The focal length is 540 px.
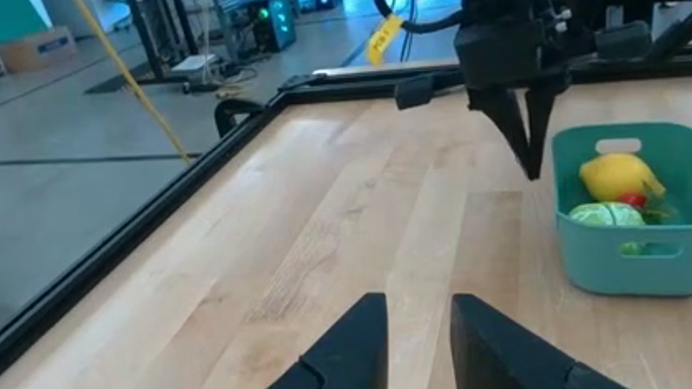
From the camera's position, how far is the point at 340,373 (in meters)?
0.070

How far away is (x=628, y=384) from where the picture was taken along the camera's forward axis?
272 millimetres

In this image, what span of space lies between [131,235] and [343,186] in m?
0.210

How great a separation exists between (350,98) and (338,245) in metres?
0.395

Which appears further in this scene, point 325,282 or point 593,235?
point 325,282

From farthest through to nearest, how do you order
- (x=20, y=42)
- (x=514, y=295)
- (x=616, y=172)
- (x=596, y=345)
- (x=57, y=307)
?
(x=20, y=42) > (x=57, y=307) > (x=616, y=172) > (x=514, y=295) > (x=596, y=345)

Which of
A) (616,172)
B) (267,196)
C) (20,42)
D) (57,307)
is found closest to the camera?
(616,172)

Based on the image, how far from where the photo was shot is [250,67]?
4.293 m

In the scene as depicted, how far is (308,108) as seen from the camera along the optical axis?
0.800m

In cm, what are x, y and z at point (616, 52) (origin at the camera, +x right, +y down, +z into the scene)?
(17.6, -9.2, 34.3)

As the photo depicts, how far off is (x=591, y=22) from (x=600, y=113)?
1.629 ft

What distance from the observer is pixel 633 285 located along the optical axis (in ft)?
1.047

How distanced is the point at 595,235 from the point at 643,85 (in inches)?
16.97

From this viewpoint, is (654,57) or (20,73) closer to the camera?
(654,57)

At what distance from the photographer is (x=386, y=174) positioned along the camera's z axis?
1.833 feet

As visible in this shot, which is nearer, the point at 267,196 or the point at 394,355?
the point at 394,355

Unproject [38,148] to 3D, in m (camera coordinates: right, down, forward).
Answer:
(-2.091, -0.309, 3.775)

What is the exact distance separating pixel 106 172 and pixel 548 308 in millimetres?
3158

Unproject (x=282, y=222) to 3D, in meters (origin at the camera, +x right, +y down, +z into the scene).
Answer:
(-0.059, 0.027, 0.508)

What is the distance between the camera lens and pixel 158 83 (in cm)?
451.2

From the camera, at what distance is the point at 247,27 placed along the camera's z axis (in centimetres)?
456.0

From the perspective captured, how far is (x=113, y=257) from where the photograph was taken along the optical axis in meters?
0.491

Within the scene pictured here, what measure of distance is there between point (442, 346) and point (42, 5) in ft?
22.004
